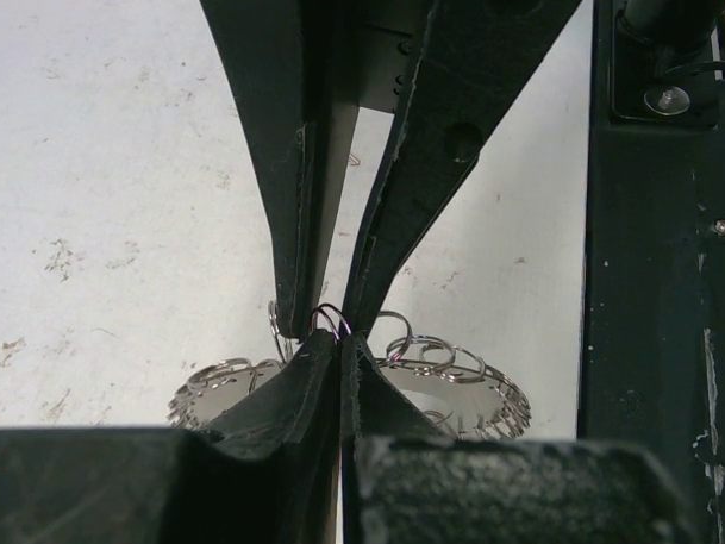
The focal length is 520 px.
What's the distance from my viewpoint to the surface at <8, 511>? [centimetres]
3.0 centimetres.

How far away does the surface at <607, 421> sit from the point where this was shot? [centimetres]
27.3 centimetres.

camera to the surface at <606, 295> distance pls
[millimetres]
308 millimetres.

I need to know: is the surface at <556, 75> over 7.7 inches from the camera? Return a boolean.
True

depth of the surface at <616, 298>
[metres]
0.306 metres.

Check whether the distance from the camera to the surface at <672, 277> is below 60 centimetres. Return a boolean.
True

